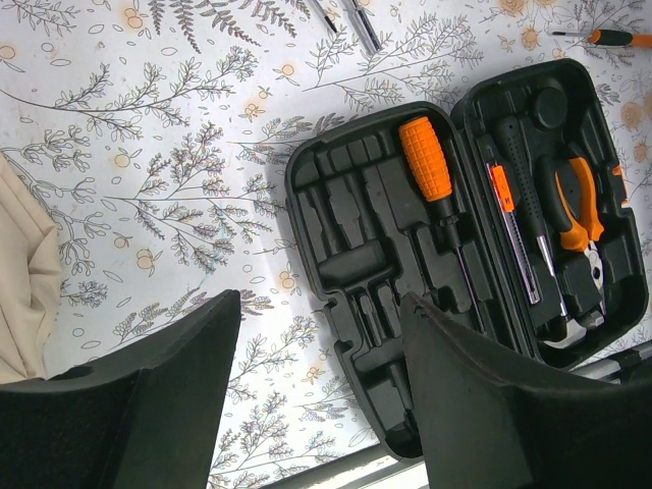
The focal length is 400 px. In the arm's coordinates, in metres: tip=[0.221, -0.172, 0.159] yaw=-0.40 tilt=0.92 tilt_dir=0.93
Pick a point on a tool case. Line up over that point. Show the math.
Tool case: pixel (372, 245)
Going straight down, the gripper lands at: (259, 275)
Error right in the image ≈ 0.083 m
Error up in the image ≈ 0.023 m
Image right, in the arm's axes = (cos(yaw), sin(yaw)) = (cos(-0.40), sin(-0.40)) = (0.921, -0.389)
Image up, in the arm's axes = (-sin(yaw), cos(yaw)) = (0.389, 0.921)
Move = error right × image right + error up × image up = 0.083 × (0.921, -0.389) + 0.023 × (0.389, 0.921) = (0.085, -0.011) m
Target = tip + move = (0.221, -0.172) + (0.085, -0.011) = (0.306, -0.183) m
Length of the move = √(0.085² + (-0.011)²) = 0.086 m
Lined up already (within 0.02 m)? 0.086 ≥ 0.02, so no
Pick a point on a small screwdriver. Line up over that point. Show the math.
Small screwdriver: pixel (420, 142)
Going straight down, the gripper lands at: (259, 275)
Error right in the image ≈ 0.112 m
Error up in the image ≈ 0.098 m
Image right, in the arm's axes = (cos(yaw), sin(yaw)) = (cos(-0.40), sin(-0.40)) = (0.921, -0.389)
Image up, in the arm's axes = (-sin(yaw), cos(yaw)) = (0.389, 0.921)
Move = error right × image right + error up × image up = 0.112 × (0.921, -0.389) + 0.098 × (0.389, 0.921) = (0.141, 0.047) m
Target = tip + move = (0.221, -0.172) + (0.141, 0.047) = (0.362, -0.125) m
Length of the move = √(0.141² + 0.047²) = 0.149 m
Lined up already (within 0.02 m)? 0.149 ≥ 0.02, so no
